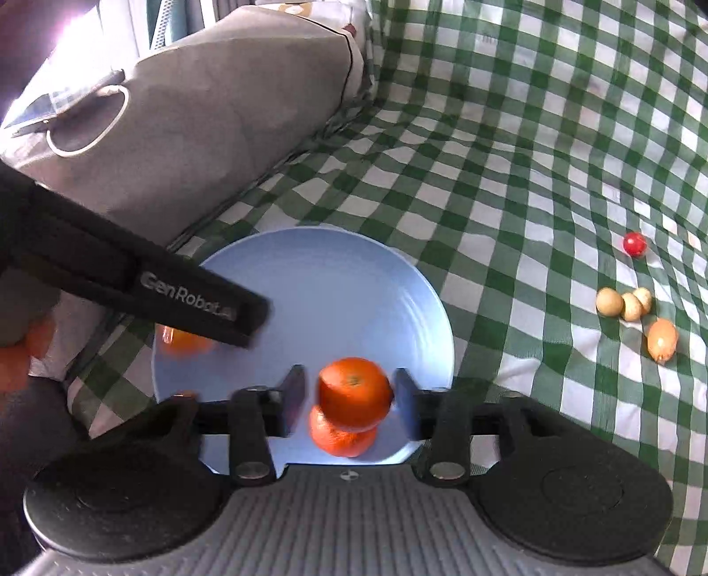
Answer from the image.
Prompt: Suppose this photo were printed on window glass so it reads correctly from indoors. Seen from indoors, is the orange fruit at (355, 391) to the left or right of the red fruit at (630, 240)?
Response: left

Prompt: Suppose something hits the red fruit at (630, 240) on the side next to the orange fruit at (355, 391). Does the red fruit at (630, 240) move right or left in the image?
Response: right

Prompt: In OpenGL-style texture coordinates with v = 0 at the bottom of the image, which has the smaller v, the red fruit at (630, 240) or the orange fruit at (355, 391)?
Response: the orange fruit

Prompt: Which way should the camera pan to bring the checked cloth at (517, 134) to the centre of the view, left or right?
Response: right

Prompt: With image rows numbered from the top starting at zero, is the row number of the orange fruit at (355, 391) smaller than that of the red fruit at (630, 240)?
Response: no

